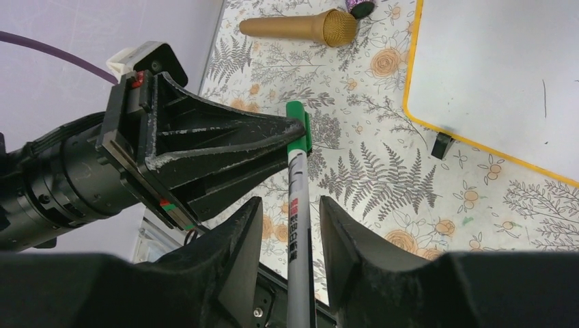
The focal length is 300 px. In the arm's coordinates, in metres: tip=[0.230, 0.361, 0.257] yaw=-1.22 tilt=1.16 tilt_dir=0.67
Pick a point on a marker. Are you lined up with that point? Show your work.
Marker: at (300, 269)
Going straight down, the gripper lands at: (416, 212)
Offset right in the picture: about 0.025 m (measured parallel to the ground, though from here the point appears left of the landing spot)
Offset up in the picture: about -0.026 m
Picture right, in the arm's axes = (cos(yaw), sin(yaw)) = (cos(-1.22), sin(-1.22)) = (0.344, -0.939)
Picture up, in the arm's axes = (-sin(yaw), cos(yaw)) = (0.939, 0.344)
Move = offset right * picture right + offset up * picture up = 0.025 * (0.344, -0.939) + (-0.026) * (0.939, 0.344) = (-0.016, -0.032) m
Target = tip + move = (0.230, 0.361) + (-0.016, -0.032) = (0.214, 0.329) m
Length of the move = sqrt((-0.016)^2 + (-0.032)^2) = 0.036 m
Lined up (within 0.02 m)? 0.036 >= 0.02, so no
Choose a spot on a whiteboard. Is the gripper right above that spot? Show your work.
Whiteboard: at (491, 93)
Going straight down, the gripper lands at: (416, 212)
Offset right in the picture: about 0.088 m
Offset up in the picture: about 0.100 m
Picture right, in the arm's axes = (cos(yaw), sin(yaw)) = (cos(-1.22), sin(-1.22)) = (0.344, -0.939)
Picture up, in the arm's axes = (-sin(yaw), cos(yaw)) = (0.939, 0.344)
Move = offset right * picture right + offset up * picture up = 0.088 * (0.344, -0.939) + 0.100 * (0.939, 0.344) = (0.124, -0.048) m
Target = tip + move = (0.230, 0.361) + (0.124, -0.048) = (0.354, 0.313) m
Length of the move = sqrt(0.124^2 + (-0.048)^2) = 0.133 m
Lined up (within 0.02 m)? 0.133 >= 0.02, so no
